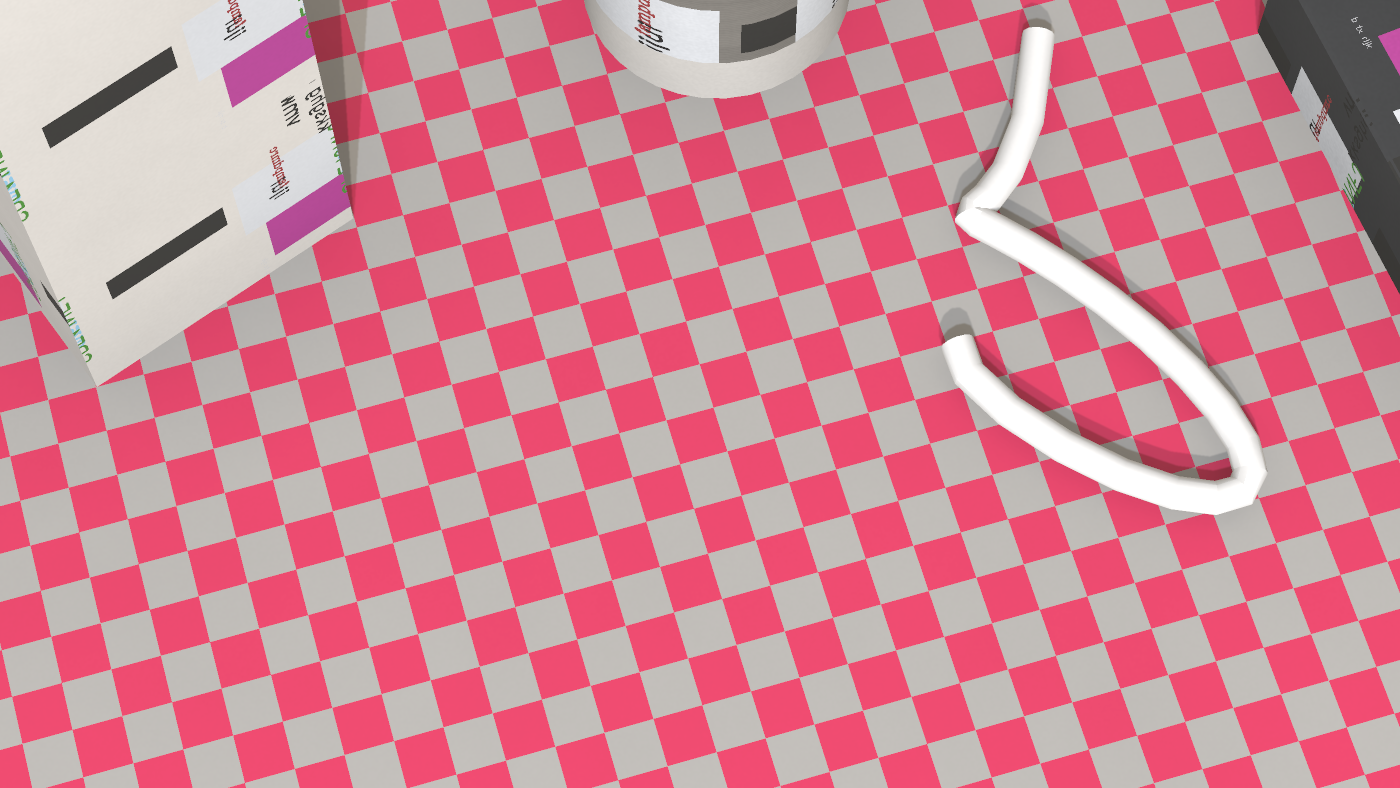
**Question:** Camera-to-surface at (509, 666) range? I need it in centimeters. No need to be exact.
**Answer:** approx. 61 centimetres

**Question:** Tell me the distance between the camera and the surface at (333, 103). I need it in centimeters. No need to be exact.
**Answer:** approx. 65 centimetres

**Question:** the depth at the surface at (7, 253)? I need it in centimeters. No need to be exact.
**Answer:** approx. 62 centimetres

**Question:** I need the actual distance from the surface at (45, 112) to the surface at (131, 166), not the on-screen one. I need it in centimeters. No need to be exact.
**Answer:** approx. 3 centimetres

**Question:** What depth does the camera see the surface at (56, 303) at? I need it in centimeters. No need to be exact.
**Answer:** approx. 60 centimetres

